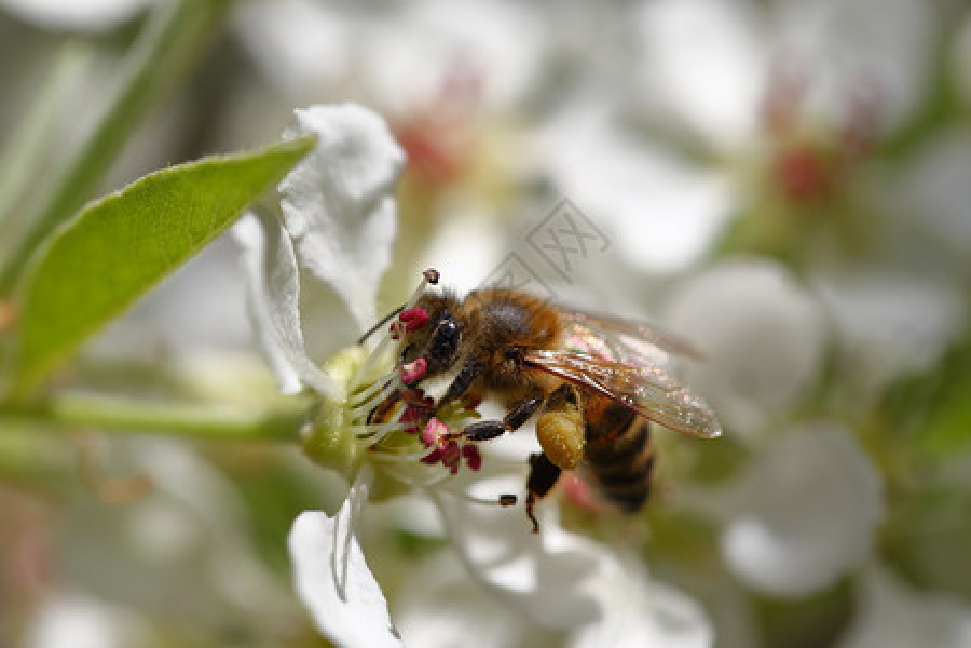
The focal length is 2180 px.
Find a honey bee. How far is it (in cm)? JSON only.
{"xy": [559, 385], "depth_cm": 9.6}
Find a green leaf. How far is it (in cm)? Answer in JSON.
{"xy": [132, 249], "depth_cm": 9.1}
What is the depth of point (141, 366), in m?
0.116
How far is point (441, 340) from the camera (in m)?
0.094
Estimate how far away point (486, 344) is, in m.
0.095
